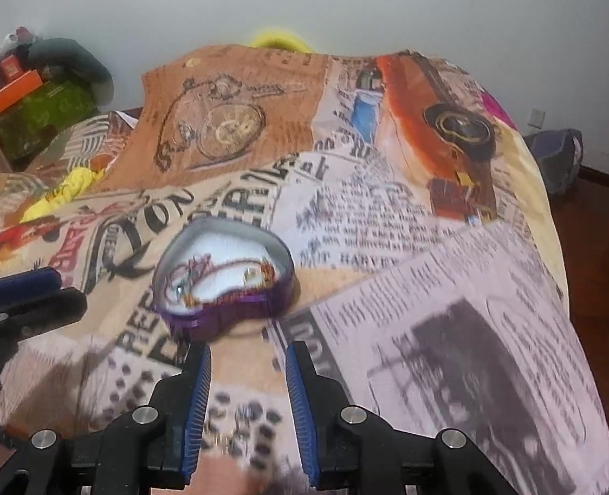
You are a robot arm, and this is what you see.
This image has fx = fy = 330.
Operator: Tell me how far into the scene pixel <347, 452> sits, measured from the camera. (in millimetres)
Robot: About 68 mm.
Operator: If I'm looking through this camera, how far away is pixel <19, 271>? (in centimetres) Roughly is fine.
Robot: It's roughly 28 cm from the lens.
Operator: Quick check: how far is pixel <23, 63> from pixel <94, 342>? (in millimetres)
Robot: About 1559 mm apart.
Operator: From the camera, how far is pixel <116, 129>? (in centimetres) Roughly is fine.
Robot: I'd estimate 89 cm.
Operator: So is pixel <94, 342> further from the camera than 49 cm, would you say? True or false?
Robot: false
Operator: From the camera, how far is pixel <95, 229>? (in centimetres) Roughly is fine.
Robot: I'd estimate 31 cm.
